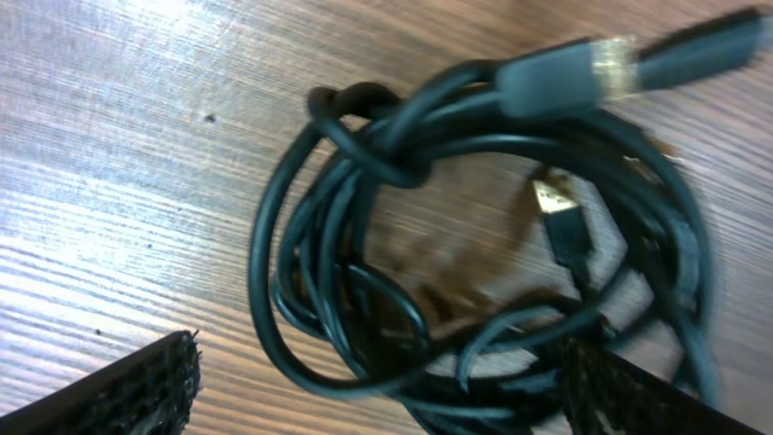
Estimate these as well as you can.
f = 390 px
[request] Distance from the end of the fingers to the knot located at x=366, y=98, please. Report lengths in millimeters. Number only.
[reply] 74
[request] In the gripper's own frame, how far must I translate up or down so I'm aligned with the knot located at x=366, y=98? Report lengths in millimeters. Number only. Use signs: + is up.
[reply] 53
